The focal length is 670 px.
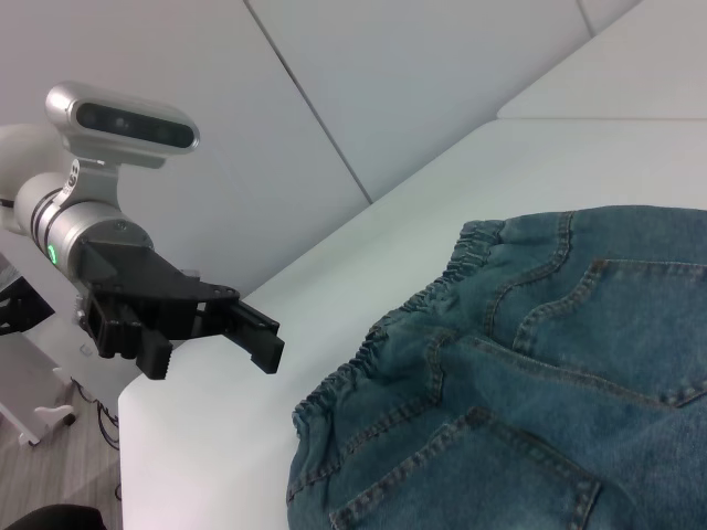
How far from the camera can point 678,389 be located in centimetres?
35.4

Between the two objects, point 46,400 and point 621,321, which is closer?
point 621,321

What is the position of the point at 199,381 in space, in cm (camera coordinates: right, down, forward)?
(-17.4, 12.4, 72.3)

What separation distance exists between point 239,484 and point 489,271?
25.7 centimetres

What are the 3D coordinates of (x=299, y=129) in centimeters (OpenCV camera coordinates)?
(-7.8, -17.5, 85.2)

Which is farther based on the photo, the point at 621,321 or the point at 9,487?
the point at 9,487

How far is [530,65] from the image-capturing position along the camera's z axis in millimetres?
930

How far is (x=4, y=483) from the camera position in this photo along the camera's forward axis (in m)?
2.595

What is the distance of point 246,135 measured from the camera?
0.832 meters

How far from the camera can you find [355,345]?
59.4 cm

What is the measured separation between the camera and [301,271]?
2.751 ft

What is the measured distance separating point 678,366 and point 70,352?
1.366 metres

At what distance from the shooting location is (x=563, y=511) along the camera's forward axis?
0.330 m

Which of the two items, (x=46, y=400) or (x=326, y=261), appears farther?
(x=46, y=400)

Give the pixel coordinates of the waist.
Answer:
(387, 343)

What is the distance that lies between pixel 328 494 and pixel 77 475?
2124mm

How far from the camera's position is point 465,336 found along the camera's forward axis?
0.490 metres

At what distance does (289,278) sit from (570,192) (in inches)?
14.53
